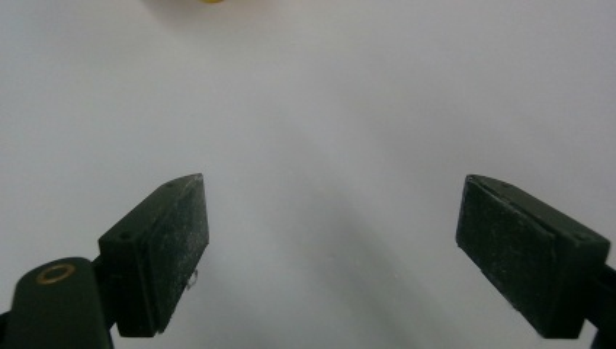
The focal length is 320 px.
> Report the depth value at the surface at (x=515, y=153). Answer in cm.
Roughly 15.8 cm.
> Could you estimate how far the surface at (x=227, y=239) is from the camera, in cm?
Roughly 14.3 cm.
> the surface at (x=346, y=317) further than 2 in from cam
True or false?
True.
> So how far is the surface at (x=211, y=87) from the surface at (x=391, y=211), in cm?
Roughly 11.4 cm.
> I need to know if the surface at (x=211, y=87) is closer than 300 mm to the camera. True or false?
True.
